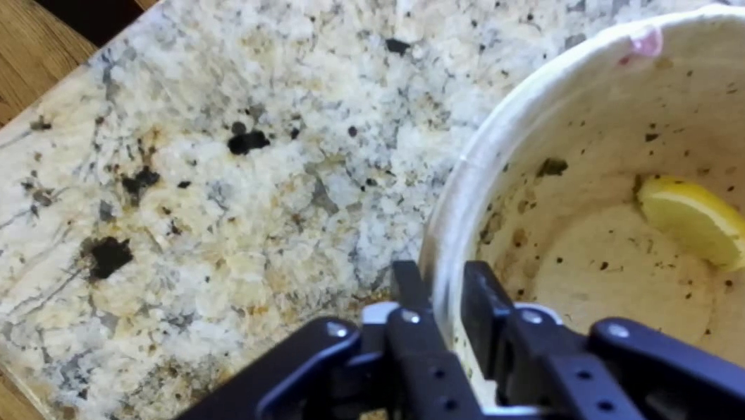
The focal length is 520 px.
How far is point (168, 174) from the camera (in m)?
0.224
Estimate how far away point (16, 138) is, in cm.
22.1
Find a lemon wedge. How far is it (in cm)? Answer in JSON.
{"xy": [700, 224], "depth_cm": 20.6}
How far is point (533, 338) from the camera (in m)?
0.119
